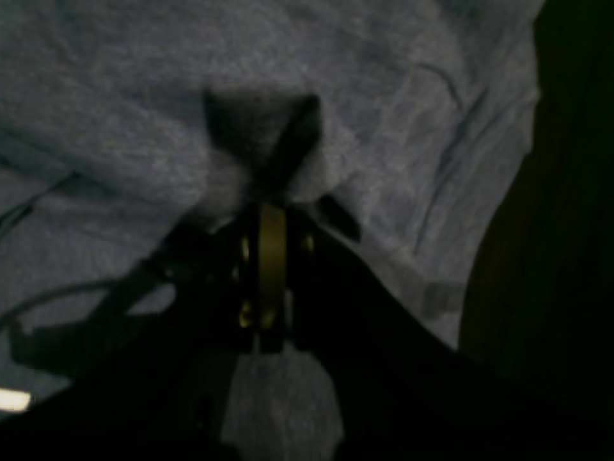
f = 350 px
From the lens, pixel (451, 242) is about 6.6 in away.
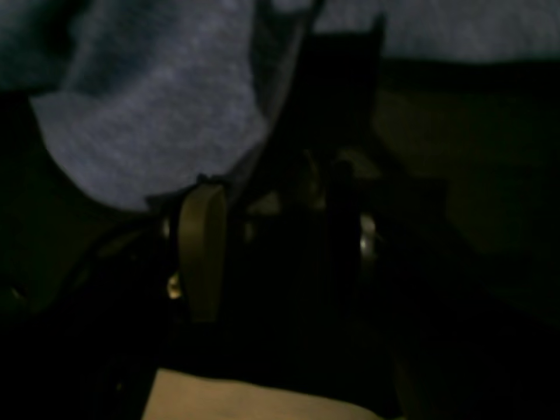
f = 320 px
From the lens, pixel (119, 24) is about 4.0 in away.
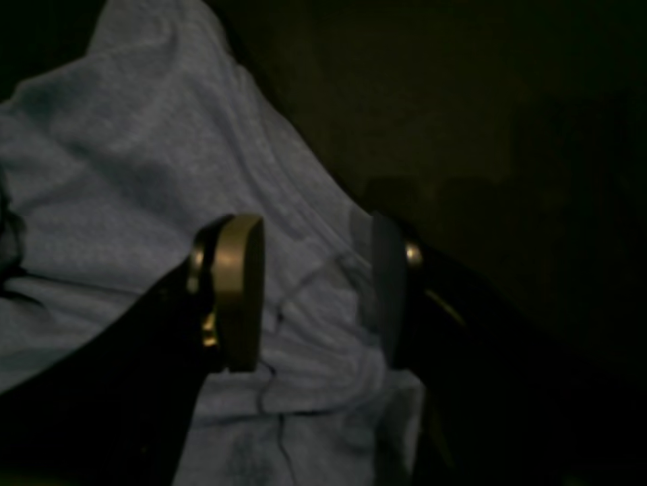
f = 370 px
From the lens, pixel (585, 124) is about 6.8 in away.
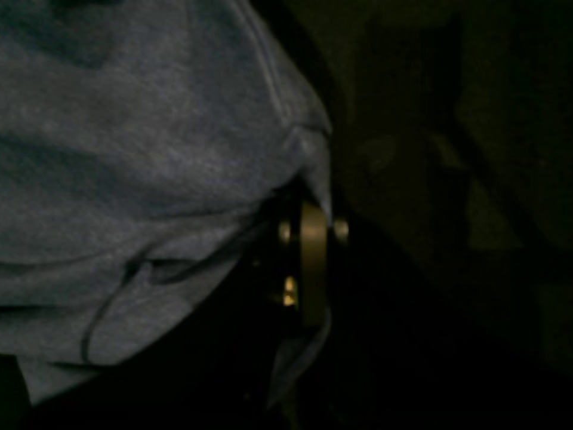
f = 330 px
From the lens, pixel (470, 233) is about 4.6 in away.
